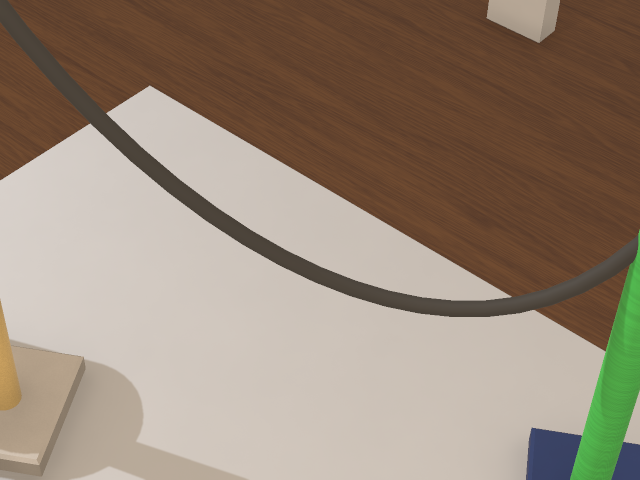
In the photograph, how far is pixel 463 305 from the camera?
0.607 meters

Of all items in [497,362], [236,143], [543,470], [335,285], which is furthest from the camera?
[236,143]

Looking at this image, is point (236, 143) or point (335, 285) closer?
point (335, 285)

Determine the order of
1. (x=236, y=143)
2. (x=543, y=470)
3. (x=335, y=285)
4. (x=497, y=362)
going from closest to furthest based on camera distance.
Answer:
(x=335, y=285)
(x=543, y=470)
(x=497, y=362)
(x=236, y=143)

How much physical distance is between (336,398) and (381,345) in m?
0.051

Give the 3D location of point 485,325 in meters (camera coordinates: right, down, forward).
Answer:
(0.104, 0.054, 0.798)

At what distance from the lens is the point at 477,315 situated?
0.606 meters

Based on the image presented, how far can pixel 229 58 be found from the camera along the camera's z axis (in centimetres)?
214.3

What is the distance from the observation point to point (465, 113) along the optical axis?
6.734ft

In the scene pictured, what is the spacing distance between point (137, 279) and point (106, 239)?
44mm

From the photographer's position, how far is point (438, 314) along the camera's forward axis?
0.611 meters

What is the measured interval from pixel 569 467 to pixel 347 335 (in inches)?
6.41

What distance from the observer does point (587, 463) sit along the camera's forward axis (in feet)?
2.172

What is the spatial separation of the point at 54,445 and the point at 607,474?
30.8cm

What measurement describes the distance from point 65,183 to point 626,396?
0.436 meters

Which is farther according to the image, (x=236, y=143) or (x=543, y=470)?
(x=236, y=143)

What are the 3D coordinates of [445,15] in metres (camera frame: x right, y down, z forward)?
(0.223, -0.399, 2.249)

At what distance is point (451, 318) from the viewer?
0.801 m

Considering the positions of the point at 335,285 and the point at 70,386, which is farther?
the point at 70,386

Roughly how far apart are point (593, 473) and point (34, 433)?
0.308 metres

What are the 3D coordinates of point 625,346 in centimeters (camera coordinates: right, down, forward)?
(14.3, 5.0, 59.5)

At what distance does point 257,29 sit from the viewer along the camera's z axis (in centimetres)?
220.5

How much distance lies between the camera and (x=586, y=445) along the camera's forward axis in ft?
2.151
